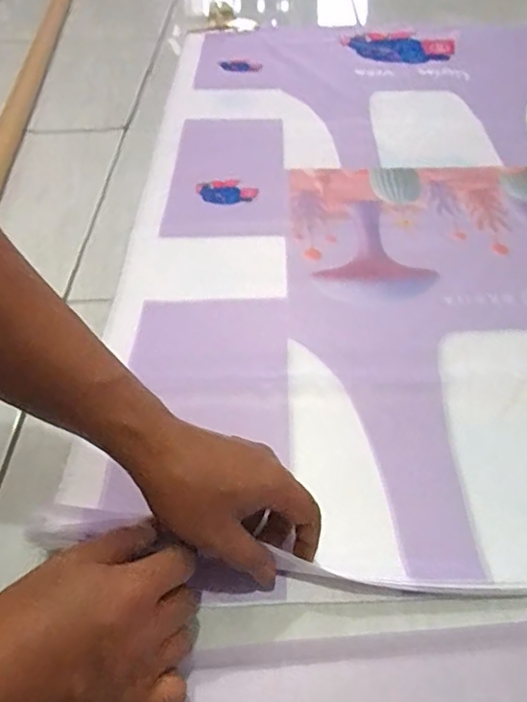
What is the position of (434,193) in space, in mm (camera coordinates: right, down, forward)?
(222, -202, 730)

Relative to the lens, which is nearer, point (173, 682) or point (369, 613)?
point (173, 682)

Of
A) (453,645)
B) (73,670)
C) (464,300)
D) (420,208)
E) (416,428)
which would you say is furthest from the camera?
(420,208)

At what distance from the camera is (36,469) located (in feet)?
1.59

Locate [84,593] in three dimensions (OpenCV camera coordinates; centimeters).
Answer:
(-9.3, 12.7, 29.8)

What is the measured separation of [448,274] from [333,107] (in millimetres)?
450

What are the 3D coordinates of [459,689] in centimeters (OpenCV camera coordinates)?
(12.2, 21.0, 33.0)

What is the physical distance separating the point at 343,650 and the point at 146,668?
123 millimetres

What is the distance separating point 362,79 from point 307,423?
0.75m

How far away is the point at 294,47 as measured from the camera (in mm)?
1098

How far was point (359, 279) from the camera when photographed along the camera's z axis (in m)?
0.62

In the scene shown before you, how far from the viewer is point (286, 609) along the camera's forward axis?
37.7 centimetres

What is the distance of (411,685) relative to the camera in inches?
13.16

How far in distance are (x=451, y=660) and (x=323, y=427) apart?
0.647 ft

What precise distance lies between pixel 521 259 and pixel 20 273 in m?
0.53

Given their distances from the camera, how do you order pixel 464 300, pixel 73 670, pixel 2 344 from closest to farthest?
pixel 73 670 < pixel 2 344 < pixel 464 300

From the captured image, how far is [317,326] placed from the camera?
568mm

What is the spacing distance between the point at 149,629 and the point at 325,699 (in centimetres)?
12.2

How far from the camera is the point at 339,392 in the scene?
19.67 inches

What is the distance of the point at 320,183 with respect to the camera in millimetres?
756

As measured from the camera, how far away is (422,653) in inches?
13.55

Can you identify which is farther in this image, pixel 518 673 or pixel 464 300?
pixel 464 300

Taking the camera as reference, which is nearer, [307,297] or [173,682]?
[173,682]
